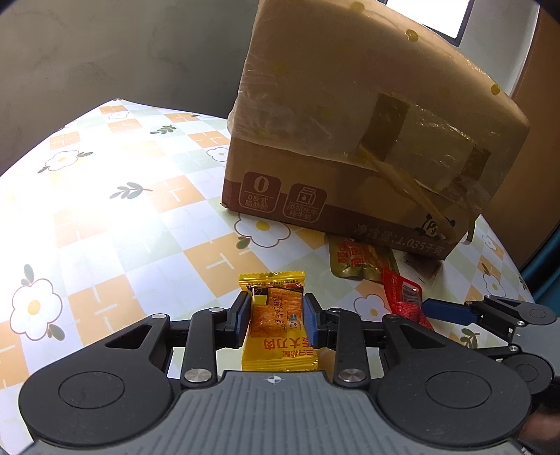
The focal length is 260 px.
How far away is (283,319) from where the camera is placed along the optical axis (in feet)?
0.48

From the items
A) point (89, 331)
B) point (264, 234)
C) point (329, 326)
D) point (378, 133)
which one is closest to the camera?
point (329, 326)

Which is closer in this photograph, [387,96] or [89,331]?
[89,331]

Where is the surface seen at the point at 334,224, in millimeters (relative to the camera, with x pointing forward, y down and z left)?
(269, -12, -61)

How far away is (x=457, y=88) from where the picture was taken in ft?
0.49

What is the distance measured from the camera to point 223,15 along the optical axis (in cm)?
87.9

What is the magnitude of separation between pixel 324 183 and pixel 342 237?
0.07m

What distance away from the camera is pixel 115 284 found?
177 mm

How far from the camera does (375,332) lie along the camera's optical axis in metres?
0.09

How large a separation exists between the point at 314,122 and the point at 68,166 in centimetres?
31.3

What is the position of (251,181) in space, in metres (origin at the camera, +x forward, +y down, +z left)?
(0.241, -0.051, 0.023)

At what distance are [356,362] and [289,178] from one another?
19.1 cm

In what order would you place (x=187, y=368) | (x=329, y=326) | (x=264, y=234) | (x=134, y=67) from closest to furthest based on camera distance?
(x=187, y=368), (x=329, y=326), (x=264, y=234), (x=134, y=67)

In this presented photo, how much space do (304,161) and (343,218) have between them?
7.7cm

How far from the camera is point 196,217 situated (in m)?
0.25

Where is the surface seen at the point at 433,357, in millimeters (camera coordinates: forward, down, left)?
(61, 36, -46)

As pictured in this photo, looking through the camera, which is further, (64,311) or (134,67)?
(134,67)

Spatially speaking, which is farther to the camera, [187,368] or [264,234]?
[264,234]

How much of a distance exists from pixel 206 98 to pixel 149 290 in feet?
4.17

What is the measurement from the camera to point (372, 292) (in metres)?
0.24

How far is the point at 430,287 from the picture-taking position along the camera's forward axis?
0.26 meters

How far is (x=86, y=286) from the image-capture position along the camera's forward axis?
0.17 metres

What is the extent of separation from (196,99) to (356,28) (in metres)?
1.22
